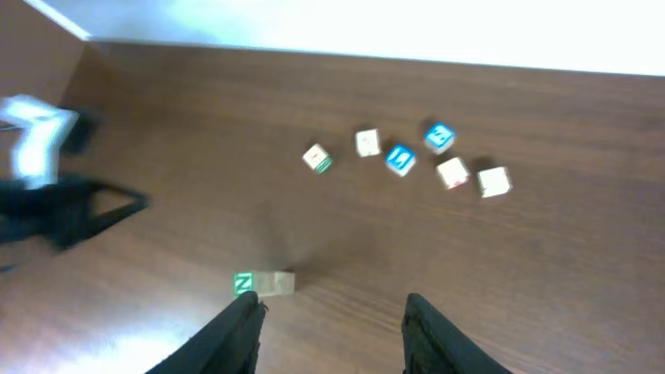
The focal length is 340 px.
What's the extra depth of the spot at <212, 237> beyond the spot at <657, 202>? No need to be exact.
Just about 174 mm.

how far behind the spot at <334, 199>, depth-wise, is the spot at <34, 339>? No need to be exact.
My estimate is 100 mm.

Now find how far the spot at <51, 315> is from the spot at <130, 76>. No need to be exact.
About 525 mm, straight-line.

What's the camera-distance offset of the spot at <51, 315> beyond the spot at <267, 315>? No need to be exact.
It's 126 mm farther away.

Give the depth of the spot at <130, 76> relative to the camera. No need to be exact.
It's 775 mm away.

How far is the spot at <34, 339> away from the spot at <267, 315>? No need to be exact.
roughly 491 mm

